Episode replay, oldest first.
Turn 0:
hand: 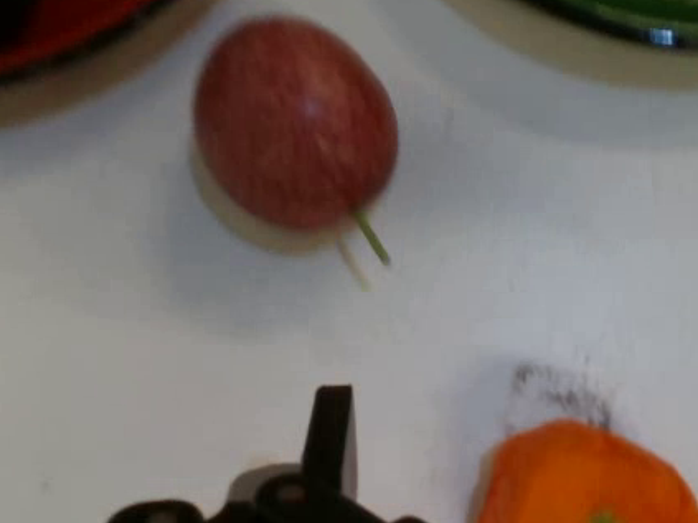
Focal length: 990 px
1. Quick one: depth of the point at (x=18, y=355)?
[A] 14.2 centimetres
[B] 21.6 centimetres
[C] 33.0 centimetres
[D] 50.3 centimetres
C
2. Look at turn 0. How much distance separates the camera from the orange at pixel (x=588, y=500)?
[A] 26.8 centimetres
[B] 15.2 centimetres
A
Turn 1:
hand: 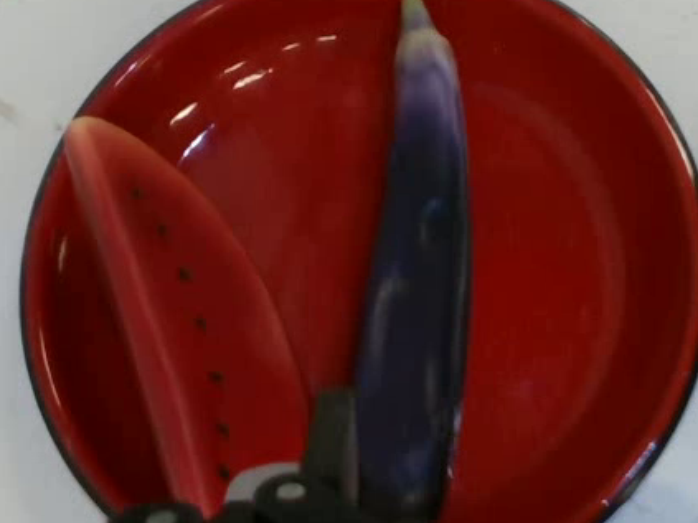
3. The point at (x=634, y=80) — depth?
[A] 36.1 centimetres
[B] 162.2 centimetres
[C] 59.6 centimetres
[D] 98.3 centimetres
A
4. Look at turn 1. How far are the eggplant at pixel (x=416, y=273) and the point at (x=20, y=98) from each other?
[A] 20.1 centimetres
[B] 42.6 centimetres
A
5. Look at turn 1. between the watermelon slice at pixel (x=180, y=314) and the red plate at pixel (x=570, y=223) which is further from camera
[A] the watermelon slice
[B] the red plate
B
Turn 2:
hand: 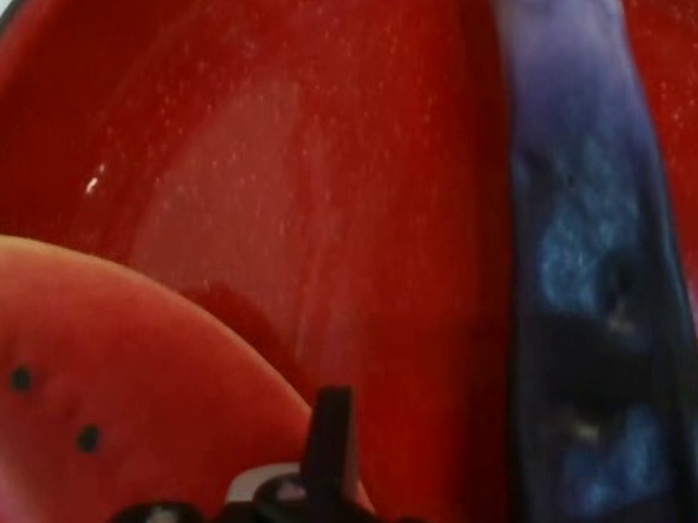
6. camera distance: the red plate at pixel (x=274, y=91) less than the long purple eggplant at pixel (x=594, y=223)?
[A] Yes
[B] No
B
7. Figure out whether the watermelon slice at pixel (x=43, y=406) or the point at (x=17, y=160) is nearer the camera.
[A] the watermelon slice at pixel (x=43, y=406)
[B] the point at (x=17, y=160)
A
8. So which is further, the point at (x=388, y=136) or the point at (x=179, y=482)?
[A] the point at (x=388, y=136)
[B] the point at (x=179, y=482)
A
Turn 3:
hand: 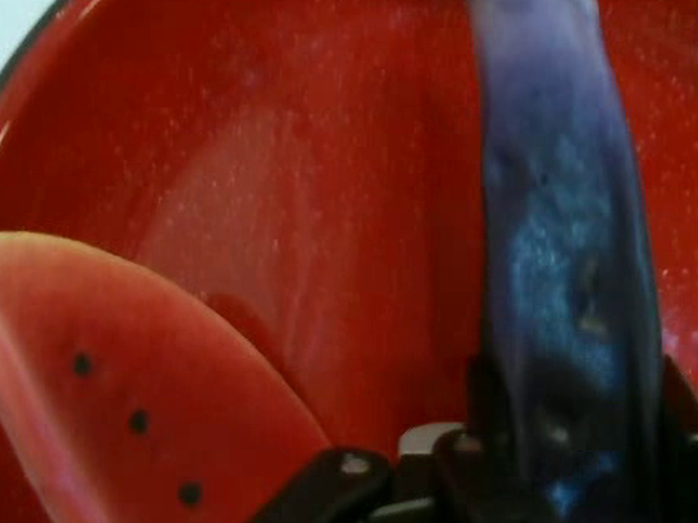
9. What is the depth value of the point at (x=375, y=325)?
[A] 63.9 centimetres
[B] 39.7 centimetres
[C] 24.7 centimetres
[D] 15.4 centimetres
C
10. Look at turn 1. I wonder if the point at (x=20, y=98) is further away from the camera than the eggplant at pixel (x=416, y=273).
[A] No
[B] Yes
B
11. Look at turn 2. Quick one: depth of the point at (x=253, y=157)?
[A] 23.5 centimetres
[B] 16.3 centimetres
A
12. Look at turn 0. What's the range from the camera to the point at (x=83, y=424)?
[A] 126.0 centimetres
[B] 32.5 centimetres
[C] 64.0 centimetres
B
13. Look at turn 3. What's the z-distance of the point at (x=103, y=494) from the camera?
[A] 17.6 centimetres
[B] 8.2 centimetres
A
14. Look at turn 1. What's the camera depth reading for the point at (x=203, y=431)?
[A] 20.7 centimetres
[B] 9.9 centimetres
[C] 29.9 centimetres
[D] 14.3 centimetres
C
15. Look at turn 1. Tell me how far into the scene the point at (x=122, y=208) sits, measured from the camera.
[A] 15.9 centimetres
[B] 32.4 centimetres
B
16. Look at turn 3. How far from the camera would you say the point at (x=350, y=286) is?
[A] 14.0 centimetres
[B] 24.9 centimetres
B
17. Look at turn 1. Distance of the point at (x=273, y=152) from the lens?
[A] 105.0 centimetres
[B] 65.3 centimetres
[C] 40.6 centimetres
C
